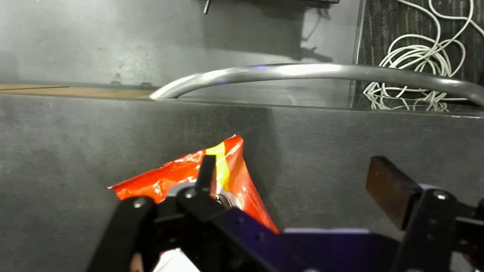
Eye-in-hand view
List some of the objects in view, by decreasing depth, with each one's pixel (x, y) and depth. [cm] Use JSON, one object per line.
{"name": "coiled white cable", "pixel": [436, 57], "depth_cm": 112.0}
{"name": "curved metal rail", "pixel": [302, 75], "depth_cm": 37.1}
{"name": "red chip bag", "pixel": [235, 184], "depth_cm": 30.3}

